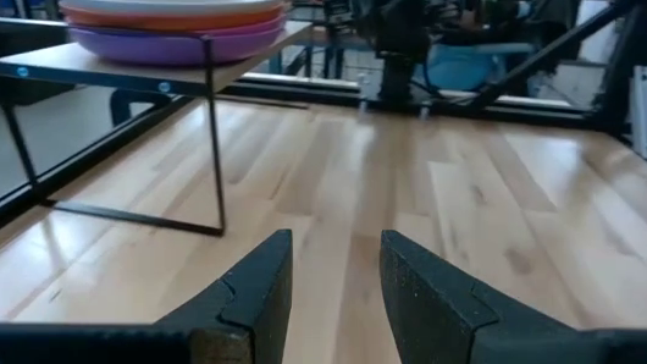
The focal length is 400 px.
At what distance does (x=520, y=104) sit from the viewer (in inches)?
29.48

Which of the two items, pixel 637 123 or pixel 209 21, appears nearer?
pixel 209 21

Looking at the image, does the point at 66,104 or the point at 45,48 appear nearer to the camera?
the point at 45,48

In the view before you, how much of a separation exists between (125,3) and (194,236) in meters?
0.201

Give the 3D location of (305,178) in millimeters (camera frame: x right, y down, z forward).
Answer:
(-22, -4, 479)

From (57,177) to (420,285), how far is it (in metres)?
0.463

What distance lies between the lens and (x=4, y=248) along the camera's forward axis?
1.077ft

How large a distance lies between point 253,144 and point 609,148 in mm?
550

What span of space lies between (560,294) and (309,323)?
207 millimetres

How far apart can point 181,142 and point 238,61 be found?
243mm

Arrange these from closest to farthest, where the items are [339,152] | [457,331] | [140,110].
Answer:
[457,331], [339,152], [140,110]

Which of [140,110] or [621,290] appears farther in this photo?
[140,110]

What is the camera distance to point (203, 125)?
0.617 metres

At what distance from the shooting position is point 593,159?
58.7 cm

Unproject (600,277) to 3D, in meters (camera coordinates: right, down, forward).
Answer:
(0.238, 0.083, 0.350)

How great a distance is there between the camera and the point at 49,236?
348 millimetres

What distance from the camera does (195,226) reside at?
37.2cm

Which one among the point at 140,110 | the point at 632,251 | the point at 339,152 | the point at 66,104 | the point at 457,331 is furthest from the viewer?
the point at 66,104

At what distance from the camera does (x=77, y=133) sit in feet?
9.050

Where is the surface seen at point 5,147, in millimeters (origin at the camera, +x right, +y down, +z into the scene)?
(-2128, -233, 2518)

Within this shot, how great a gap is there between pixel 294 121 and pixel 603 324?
48.0 centimetres

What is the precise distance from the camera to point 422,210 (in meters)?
0.432

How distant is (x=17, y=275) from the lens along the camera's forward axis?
30.2 cm
